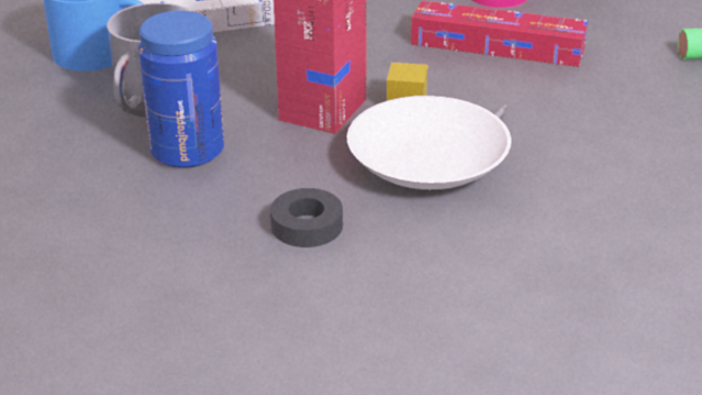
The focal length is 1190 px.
proximity winner the spot at pixel (438, 160) vs the spot at pixel (448, 286): the spot at pixel (448, 286)
proximity winner the spot at pixel (107, 3) vs the spot at pixel (75, 209): the spot at pixel (75, 209)
proximity winner the spot at pixel (290, 2) vs the spot at pixel (247, 344): the spot at pixel (247, 344)
proximity winner the spot at pixel (257, 68) vs the box at (320, 18): the box at (320, 18)
viewer distance to the cube at (407, 80): 120 cm
the cube at (407, 80) to the box at (320, 18) dist: 13 cm
